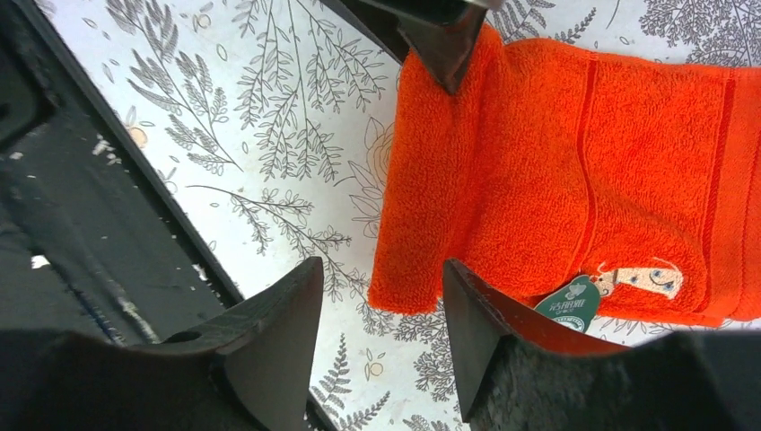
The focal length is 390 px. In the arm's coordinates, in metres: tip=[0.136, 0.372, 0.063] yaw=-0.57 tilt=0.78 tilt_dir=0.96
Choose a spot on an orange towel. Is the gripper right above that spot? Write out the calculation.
Orange towel: pixel (572, 171)
Going straight down, the gripper lands at: (380, 253)
Error right in the picture ≈ 0.093 m
Error up in the picture ≈ 0.037 m
Picture right, in the arm's axes = (cos(yaw), sin(yaw)) = (cos(-0.57), sin(-0.57)) = (0.842, -0.540)
Picture up, in the arm's axes = (-sin(yaw), cos(yaw)) = (0.540, 0.842)
Move = error right × picture right + error up × picture up = 0.093 × (0.842, -0.540) + 0.037 × (0.540, 0.842) = (0.098, -0.019) m
Target = tip + move = (0.136, 0.372) + (0.098, -0.019) = (0.234, 0.353) m
Length of the move = √(0.098² + (-0.019)²) = 0.100 m
Lined up (within 0.02 m)? 0.100 ≥ 0.02, so no
